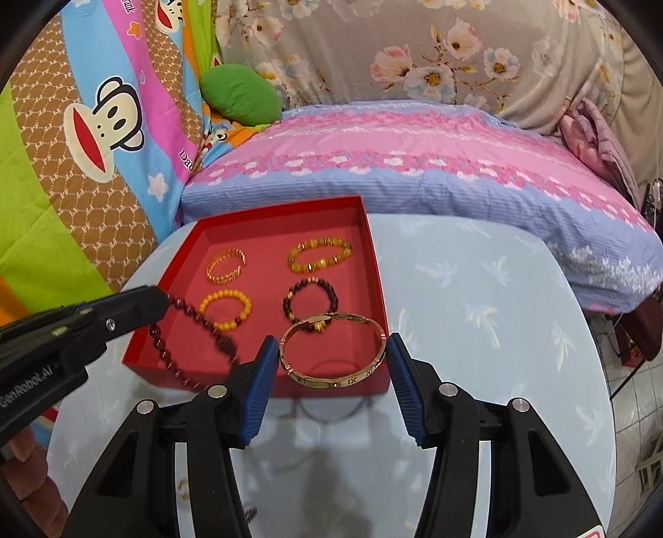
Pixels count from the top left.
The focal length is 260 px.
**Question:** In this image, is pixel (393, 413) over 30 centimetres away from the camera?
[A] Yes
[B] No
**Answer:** B

